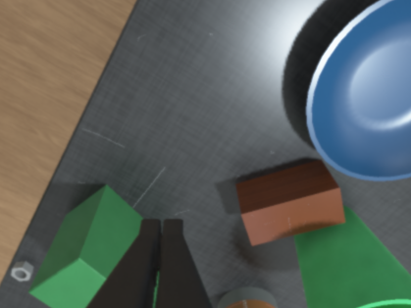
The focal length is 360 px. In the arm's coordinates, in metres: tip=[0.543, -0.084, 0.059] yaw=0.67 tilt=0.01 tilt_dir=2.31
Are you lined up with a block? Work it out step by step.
Block: at (289, 202)
Where the gripper would land: (177, 93)
Gap right in the image: about 0.075 m
Gap up in the image: about -0.062 m
Image right, in the arm's axes = (cos(yaw), sin(yaw)) = (cos(0.67), sin(0.67)) = (0.784, 0.621)
Image up, in the arm's axes = (-sin(yaw), cos(yaw)) = (-0.621, 0.784)
Move = gap right * image right + gap up * image up = 0.075 * (0.784, 0.621) + (-0.062) * (-0.621, 0.784) = (0.097, -0.002) m
Goal = tip + move = (0.543, -0.084) + (0.097, -0.002) = (0.640, -0.086) m
Distance to move = sqrt(0.097^2 + (-0.002)^2) = 0.097 m
Lined up (within 0.02 m)? 0.097 >= 0.02, so no
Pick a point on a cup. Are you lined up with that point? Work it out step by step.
Cup: at (357, 283)
Where the gripper would land: (177, 93)
Gap right in the image: about 0.107 m
Gap up in the image: about -0.084 m
Image right, in the arm's axes = (cos(yaw), sin(yaw)) = (cos(0.67), sin(0.67)) = (0.784, 0.621)
Image up, in the arm's axes = (-sin(yaw), cos(yaw)) = (-0.621, 0.784)
Move = gap right * image right + gap up * image up = 0.107 * (0.784, 0.621) + (-0.084) * (-0.621, 0.784) = (0.136, 0.001) m
Goal = tip + move = (0.543, -0.084) + (0.136, 0.001) = (0.679, -0.083) m
Distance to move = sqrt(0.136^2 + 0.001^2) = 0.136 m
Lined up (within 0.02 m)? 0.136 >= 0.02, so no
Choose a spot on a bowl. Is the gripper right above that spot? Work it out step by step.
Bowl: at (409, 81)
Where the gripper would land: (177, 93)
Gap right in the image: about 0.151 m
Gap up in the image: about 0.008 m
Image right, in the arm's axes = (cos(yaw), sin(yaw)) = (cos(0.67), sin(0.67)) = (0.784, 0.621)
Image up, in the arm's axes = (-sin(yaw), cos(yaw)) = (-0.621, 0.784)
Move = gap right * image right + gap up * image up = 0.151 * (0.784, 0.621) + 0.008 * (-0.621, 0.784) = (0.113, 0.100) m
Goal = tip + move = (0.543, -0.084) + (0.113, 0.100) = (0.656, 0.016) m
Distance to move = sqrt(0.113^2 + 0.100^2) = 0.151 m
Lined up (within 0.02 m)? 0.151 >= 0.02, so no
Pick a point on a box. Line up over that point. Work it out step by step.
Box: at (85, 252)
Where the gripper would land: (177, 93)
Gap right in the image: about -0.055 m
Gap up in the image: about -0.074 m
Image right, in the arm's axes = (cos(yaw), sin(yaw)) = (cos(0.67), sin(0.67)) = (0.784, 0.621)
Image up, in the arm's axes = (-sin(yaw), cos(yaw)) = (-0.621, 0.784)
Move = gap right * image right + gap up * image up = -0.055 * (0.784, 0.621) + (-0.074) * (-0.621, 0.784) = (0.003, -0.092) m
Goal = tip + move = (0.543, -0.084) + (0.003, -0.092) = (0.546, -0.176) m
Distance to move = sqrt(0.003^2 + (-0.092)^2) = 0.092 m
Lined up to begin with (within 0.02 m)? 0.092 >= 0.02, so no
